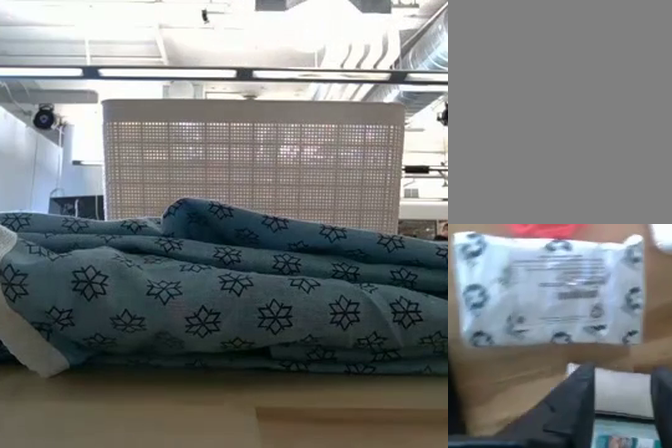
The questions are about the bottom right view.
sensor-to-white printed packet seen at (x=549, y=287) distance - 28.7 cm
the white printed packet seen at (x=549, y=287) physical width - 10.3 cm
the white printed packet seen at (x=549, y=287) overall length - 18.4 cm
